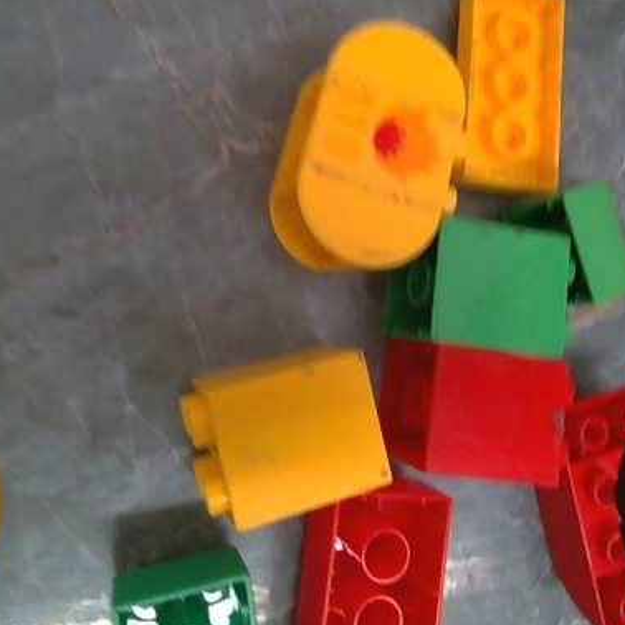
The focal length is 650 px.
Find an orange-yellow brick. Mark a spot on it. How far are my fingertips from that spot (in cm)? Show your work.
Where the fingertips would meet: pixel (301, 475), depth ≈ 9.4 cm
Orange-yellow brick: pixel (285, 430), depth ≈ 14.9 cm
Ahead = object depth - fingertip depth = 14.9 - 9.4 = 5.5 cm
Right of the fingertips ≈ -0.3 cm
Down from the fingertips ≈ 1.0 cm
Straight-line distance = sqrt(ahead^2 + right^2 + down^2) = sqrt(5.5^2 + (-0.3)^2 + 1.0^2) = 5.6 cm
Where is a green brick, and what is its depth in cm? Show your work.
Position in the image: (192, 592)
Edge pixels: (113, 588), (250, 588)
Apparent size = 250 - 113 = 137 px
Physical size ≈ 3.2 cm
Distance from the camera = focal length * physical size / apparent size = 650 * 3.2 / 137 = 15.2 cm
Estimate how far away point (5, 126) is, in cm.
17.0
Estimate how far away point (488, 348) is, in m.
0.164
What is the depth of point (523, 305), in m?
0.167
